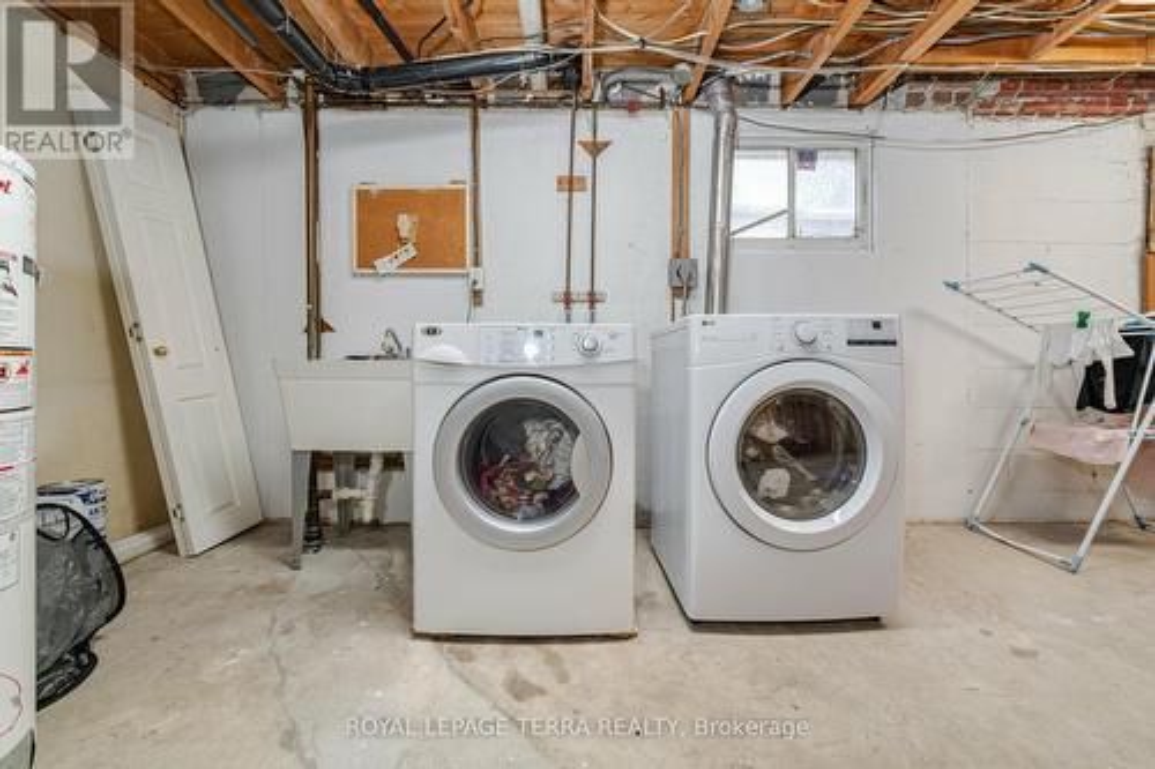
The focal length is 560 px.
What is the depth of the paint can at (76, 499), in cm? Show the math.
Opposite edges: (37, 488), (107, 525)
Physical span ≈ 25.4 cm
Span in the image = √((107 − 37)² + (525 − 488)²) = 79 px
Depth = focal length × physical span ÷ span in the image = 560 × 25.4 ÷ 79 = 180.1 cm
